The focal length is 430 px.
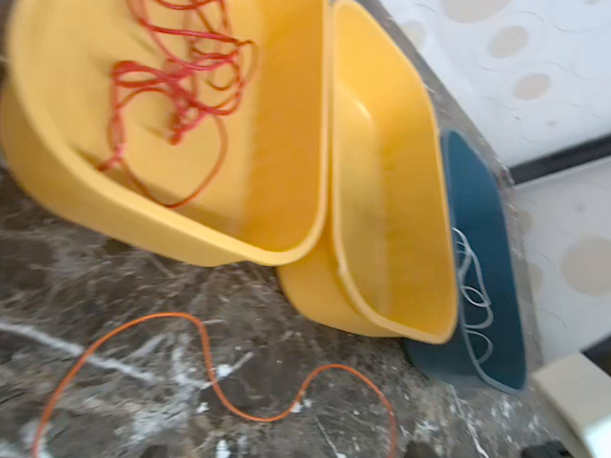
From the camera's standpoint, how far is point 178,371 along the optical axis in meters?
0.225

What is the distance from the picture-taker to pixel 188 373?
0.228 m

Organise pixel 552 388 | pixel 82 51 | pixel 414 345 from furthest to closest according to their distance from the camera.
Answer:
pixel 414 345
pixel 82 51
pixel 552 388

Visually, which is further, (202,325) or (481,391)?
(481,391)

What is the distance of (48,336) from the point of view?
18.1 cm

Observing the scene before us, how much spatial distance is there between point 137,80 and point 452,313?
10.85 inches

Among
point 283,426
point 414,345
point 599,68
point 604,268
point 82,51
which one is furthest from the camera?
point 604,268

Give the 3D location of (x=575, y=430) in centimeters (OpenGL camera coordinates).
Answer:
(8.5, -6.0, -14.0)

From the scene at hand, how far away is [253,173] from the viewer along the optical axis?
0.940ft

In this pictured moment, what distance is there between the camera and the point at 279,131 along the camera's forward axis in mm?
287

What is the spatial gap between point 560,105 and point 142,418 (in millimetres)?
835

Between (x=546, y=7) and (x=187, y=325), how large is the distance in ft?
2.158

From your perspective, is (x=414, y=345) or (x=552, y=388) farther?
(x=414, y=345)

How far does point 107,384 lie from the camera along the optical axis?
19.5 centimetres

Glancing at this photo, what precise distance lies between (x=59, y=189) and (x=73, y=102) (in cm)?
7.1

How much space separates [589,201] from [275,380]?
0.807 metres

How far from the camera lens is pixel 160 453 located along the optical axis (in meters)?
0.088

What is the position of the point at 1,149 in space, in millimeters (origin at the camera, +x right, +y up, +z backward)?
(-133, 33, -182)

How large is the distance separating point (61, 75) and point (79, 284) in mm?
97

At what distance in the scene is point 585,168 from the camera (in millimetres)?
869

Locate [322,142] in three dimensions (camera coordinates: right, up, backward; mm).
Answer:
(9, 48, -258)

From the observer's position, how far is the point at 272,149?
0.284m
